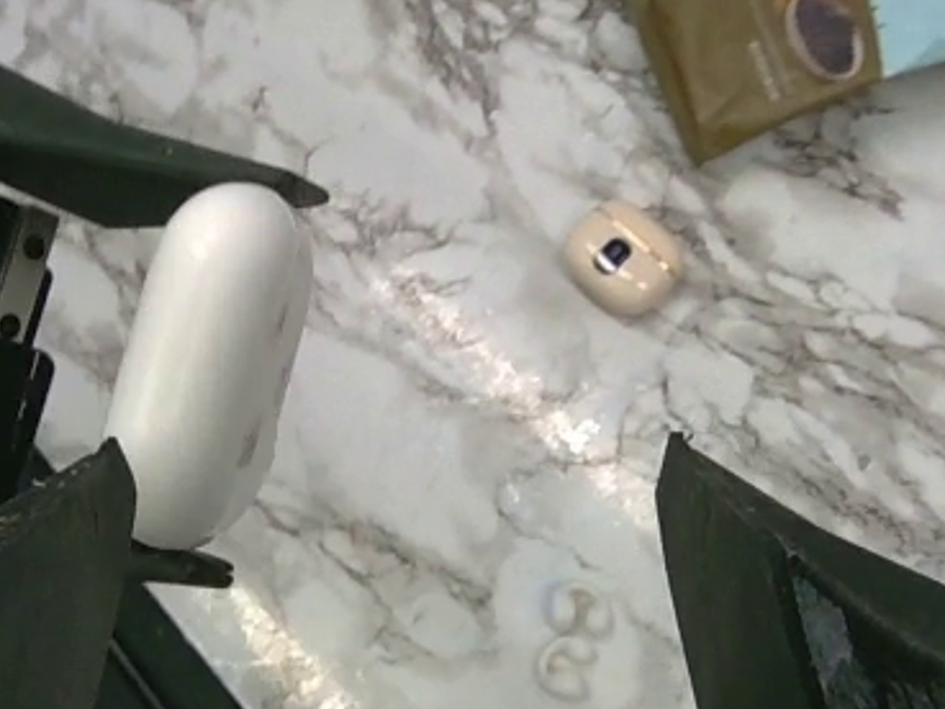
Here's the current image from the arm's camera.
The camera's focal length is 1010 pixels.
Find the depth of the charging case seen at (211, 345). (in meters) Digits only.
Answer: 0.172
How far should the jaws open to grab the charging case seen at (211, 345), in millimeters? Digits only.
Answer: 29
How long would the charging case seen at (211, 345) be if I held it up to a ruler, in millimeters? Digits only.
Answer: 65
